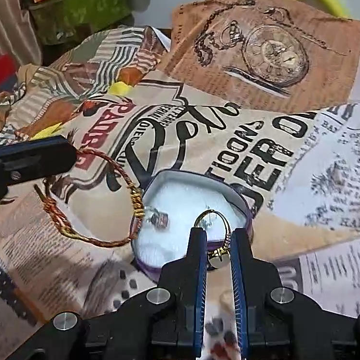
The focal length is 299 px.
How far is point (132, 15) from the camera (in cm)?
166.3
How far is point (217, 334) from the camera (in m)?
0.170
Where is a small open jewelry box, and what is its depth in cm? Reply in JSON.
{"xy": [174, 191], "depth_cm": 27.4}
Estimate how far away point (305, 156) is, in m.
0.309
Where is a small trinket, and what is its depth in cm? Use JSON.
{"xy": [158, 218], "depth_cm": 24.7}
